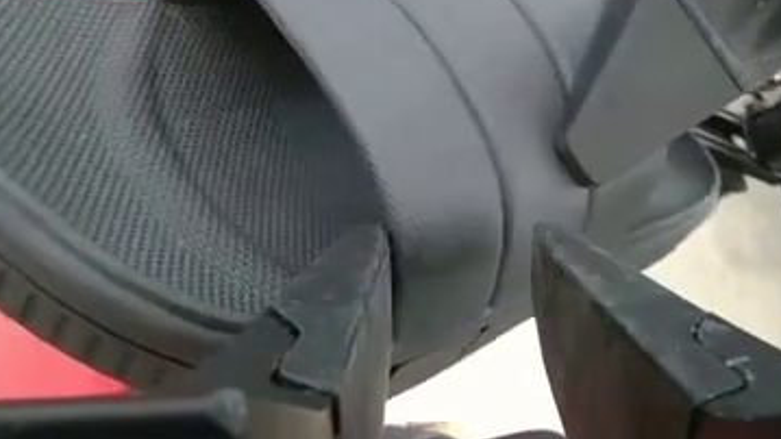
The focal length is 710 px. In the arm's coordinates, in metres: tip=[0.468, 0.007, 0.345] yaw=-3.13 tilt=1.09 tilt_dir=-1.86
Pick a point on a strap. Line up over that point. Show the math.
Strap: pixel (447, 281)
Spot straight below the gripper: (455, 253)
Gap right in the picture ≈ 0.001 m
Gap up in the picture ≈ -0.003 m
Picture right, in the arm's axes = (cos(yaw), sin(yaw)) = (cos(-3.13), sin(-3.13)) = (-1.000, -0.012)
Picture up, in the arm's axes = (-sin(yaw), cos(yaw)) = (0.012, -1.000)
Move = gap right × picture right + gap up × picture up = 0.001 × (-1.000, -0.012) + (-0.003) × (0.012, -1.000) = (-0.001, 0.003) m
Target = tip + move = (0.468, 0.007) + (-0.001, 0.003) = (0.467, 0.010) m
Distance to move = √((-0.001)² + 0.003²) = 0.003 m
Lined up before the move (within 0.02 m)? 0.003 < 0.02, so yes
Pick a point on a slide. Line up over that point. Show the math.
Slide: pixel (153, 161)
Spot straight below the gripper: (455, 253)
Gap right in the picture ≈ -0.045 m
Gap up in the picture ≈ 0.018 m
Picture right, in the arm's axes = (cos(yaw), sin(yaw)) = (cos(-3.13), sin(-3.13)) = (-1.000, -0.012)
Picture up, in the arm's axes = (-sin(yaw), cos(yaw)) = (0.012, -1.000)
Move = gap right × picture right + gap up × picture up = -0.045 × (-1.000, -0.012) + 0.018 × (0.012, -1.000) = (0.045, -0.017) m
Target = tip + move = (0.468, 0.007) + (0.045, -0.017) = (0.513, -0.010) m
Distance to move = √(0.045² + (-0.017)²) = 0.048 m
Lined up before the move (within 0.02 m)? 0.048 ≥ 0.02, so no
